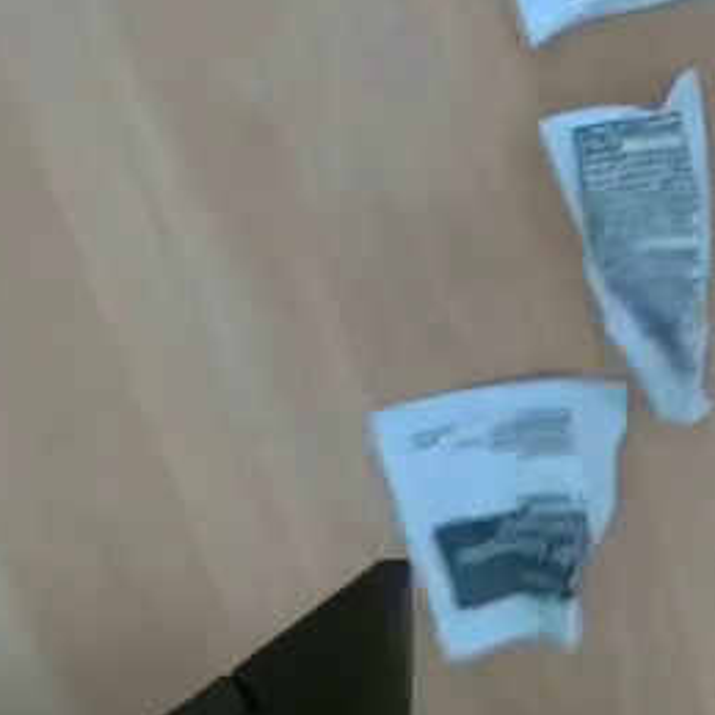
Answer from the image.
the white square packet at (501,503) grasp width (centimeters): 4.4
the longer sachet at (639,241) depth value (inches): 6.4
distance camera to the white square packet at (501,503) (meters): 0.181
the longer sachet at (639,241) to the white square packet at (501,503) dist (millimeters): 58
